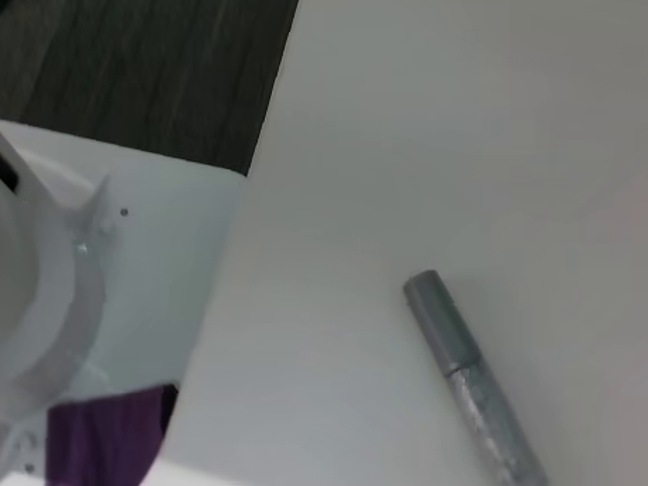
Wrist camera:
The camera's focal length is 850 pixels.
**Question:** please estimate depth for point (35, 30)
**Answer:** Approximately 125.9 centimetres

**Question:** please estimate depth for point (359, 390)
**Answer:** Approximately 26.9 centimetres

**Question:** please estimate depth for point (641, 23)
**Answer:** Approximately 31.6 centimetres

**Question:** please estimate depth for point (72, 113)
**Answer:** Approximately 121.0 centimetres

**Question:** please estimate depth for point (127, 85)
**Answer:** Approximately 122.2 centimetres

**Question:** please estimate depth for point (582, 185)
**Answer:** Approximately 29.4 centimetres

